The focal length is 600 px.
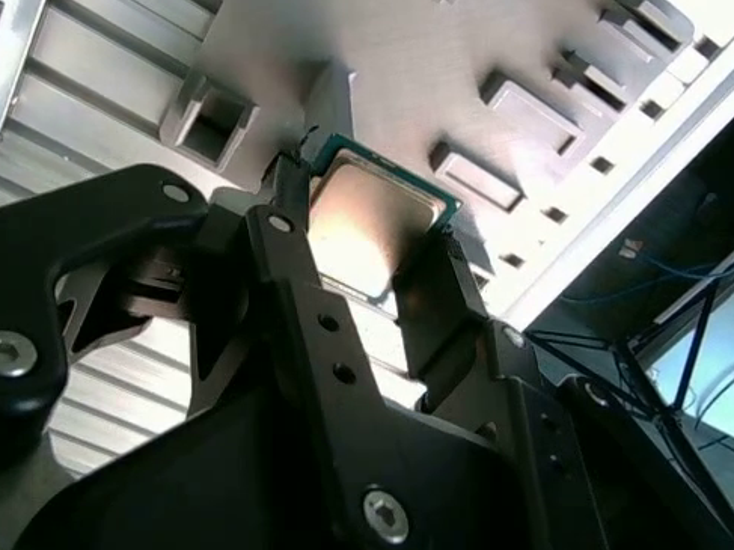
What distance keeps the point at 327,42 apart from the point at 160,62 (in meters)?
0.093

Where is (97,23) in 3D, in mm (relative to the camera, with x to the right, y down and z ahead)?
(-143, -134, 302)

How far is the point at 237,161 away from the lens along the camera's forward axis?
0.344 metres

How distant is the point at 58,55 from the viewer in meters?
0.309

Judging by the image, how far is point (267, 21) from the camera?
0.302 meters

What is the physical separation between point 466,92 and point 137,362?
0.297 meters

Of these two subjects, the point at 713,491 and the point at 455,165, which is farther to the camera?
the point at 713,491

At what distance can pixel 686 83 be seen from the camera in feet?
1.128

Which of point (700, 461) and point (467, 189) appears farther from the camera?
point (700, 461)

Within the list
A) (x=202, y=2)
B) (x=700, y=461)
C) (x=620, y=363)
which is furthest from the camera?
(x=620, y=363)

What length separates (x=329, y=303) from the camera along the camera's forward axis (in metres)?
0.092

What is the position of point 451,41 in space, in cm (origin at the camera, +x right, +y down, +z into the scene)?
(4.4, -12.3, 31.4)

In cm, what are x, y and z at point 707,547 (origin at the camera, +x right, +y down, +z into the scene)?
(5.0, 4.0, 9.2)

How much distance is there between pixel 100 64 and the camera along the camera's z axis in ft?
1.027

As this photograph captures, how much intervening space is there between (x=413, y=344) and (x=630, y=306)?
59.87 inches

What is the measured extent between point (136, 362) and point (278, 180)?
344 mm

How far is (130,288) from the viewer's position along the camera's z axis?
0.341 feet

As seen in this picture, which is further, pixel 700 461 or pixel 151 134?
pixel 700 461

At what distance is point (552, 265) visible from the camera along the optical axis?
0.406m

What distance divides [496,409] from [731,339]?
1.539 metres

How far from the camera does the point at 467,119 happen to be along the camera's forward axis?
13.32 inches

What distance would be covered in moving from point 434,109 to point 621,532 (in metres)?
0.268

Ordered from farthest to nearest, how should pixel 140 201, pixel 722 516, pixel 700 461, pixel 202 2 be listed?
pixel 700 461
pixel 722 516
pixel 202 2
pixel 140 201
